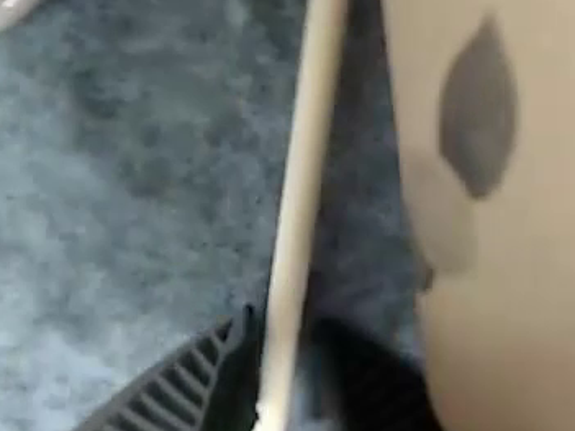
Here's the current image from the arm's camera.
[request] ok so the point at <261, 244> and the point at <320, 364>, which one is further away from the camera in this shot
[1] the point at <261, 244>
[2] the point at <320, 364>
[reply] 1
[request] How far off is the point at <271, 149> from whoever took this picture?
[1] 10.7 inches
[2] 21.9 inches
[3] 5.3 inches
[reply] 3
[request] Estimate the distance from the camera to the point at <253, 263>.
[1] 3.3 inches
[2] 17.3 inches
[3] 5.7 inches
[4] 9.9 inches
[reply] 3
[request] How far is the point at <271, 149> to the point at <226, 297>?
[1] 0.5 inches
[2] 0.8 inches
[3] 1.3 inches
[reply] 3
